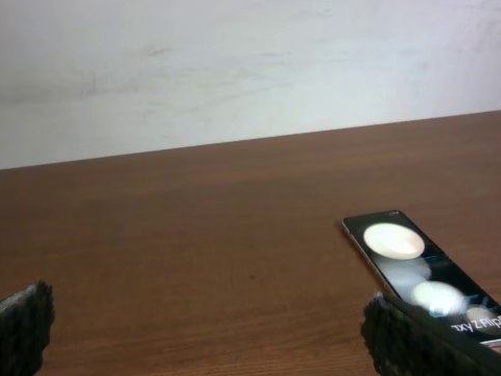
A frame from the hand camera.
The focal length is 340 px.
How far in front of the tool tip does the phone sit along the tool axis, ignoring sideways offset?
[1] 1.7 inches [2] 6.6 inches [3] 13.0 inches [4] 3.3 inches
2
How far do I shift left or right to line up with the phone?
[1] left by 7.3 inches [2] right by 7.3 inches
2
